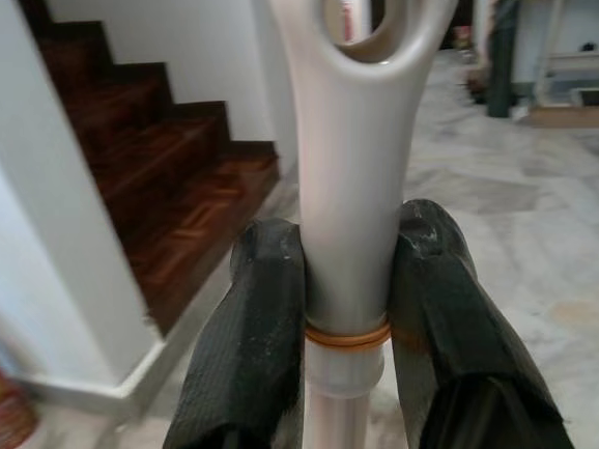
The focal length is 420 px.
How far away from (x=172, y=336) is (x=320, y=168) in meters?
1.038

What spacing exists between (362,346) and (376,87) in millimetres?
56

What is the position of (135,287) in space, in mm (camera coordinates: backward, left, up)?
(-906, 346, -132)

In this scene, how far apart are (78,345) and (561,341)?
1029 millimetres

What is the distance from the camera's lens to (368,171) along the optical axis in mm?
75

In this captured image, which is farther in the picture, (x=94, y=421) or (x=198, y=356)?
(x=94, y=421)

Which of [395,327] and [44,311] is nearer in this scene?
[395,327]

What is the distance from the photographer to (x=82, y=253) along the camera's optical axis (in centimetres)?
78.8

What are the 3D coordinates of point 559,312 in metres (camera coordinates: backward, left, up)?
(-1.014, -0.634, -0.215)

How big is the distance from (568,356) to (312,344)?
103.6 centimetres

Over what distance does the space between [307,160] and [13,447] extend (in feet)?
3.766

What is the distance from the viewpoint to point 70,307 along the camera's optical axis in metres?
0.794

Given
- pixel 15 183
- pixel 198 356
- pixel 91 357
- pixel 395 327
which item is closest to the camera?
pixel 198 356

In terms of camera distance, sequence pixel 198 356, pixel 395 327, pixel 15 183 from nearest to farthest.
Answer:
pixel 198 356 < pixel 395 327 < pixel 15 183

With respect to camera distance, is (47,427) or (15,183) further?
(47,427)

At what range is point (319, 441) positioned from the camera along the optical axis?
12.1 centimetres

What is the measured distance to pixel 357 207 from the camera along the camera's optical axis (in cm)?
7.7

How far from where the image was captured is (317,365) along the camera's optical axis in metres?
0.094

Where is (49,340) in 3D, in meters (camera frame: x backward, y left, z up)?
(-0.871, 0.502, -0.232)

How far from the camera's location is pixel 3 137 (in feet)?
2.099

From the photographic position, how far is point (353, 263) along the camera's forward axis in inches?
3.16

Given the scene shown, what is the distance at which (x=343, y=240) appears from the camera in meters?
0.078

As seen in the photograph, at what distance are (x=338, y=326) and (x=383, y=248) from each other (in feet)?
0.062
